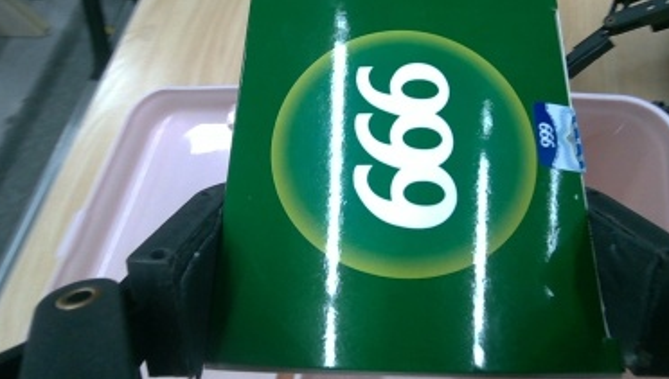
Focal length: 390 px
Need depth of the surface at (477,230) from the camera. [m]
Around 0.067m

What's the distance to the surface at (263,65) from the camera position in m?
Around 0.081m

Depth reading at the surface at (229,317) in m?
Around 0.068m

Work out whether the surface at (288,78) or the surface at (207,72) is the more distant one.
The surface at (207,72)

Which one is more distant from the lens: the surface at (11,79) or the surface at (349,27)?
The surface at (11,79)

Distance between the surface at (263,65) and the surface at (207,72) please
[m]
Around 0.362m

